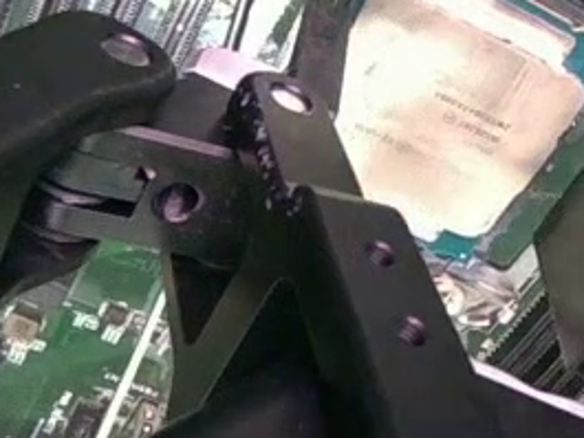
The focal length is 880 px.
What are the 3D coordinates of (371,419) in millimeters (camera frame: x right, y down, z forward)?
(7, 16, 71)

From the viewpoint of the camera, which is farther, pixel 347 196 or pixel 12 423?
pixel 12 423

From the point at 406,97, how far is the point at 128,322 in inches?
3.37

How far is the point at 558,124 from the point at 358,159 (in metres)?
0.037

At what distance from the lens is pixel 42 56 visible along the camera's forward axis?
0.101 m

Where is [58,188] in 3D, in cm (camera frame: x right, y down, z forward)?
(-2.7, -0.4, 10.6)

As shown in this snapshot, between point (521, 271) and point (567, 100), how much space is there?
0.142ft

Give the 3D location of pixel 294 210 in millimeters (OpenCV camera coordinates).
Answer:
(0, -1, 94)

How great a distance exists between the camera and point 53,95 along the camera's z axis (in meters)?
0.096

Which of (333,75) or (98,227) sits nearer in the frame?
(98,227)

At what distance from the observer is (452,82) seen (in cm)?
14.8

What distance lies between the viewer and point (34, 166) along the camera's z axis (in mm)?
94

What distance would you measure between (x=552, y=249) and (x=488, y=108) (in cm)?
2.7

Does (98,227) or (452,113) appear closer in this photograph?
(98,227)

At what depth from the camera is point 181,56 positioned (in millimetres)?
158

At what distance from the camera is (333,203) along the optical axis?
3.63 inches

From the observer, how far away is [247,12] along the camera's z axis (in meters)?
0.152

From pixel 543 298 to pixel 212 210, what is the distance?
9.7 cm

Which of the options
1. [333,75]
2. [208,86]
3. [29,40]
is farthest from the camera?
[333,75]

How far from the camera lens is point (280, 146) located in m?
0.105

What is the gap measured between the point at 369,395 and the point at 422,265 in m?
0.020

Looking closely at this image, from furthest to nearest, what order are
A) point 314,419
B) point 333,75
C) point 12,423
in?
point 12,423 > point 333,75 > point 314,419

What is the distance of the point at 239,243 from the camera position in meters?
0.113
